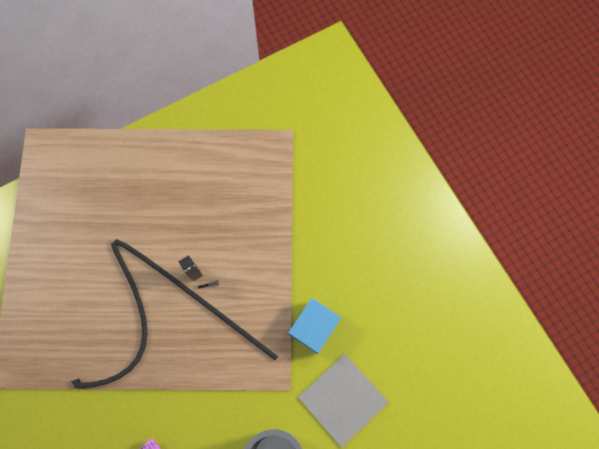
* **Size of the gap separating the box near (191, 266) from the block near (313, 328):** 10.9 centimeters
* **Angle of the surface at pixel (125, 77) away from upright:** 0 degrees
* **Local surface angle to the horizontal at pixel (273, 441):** 0 degrees
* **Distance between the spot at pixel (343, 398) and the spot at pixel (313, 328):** 7.8 centimeters
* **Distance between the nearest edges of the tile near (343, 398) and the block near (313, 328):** 1.8 centimeters
